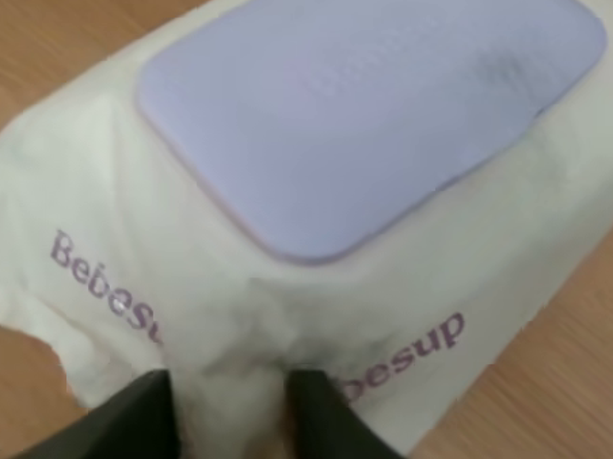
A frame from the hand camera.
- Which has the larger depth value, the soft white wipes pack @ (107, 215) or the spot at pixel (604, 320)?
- The spot at pixel (604, 320).
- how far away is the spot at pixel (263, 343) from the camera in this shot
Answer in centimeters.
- 10.8cm.
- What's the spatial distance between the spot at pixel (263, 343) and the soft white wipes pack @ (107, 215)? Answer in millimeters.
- 43mm.
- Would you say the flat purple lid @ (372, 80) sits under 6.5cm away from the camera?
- Nope.
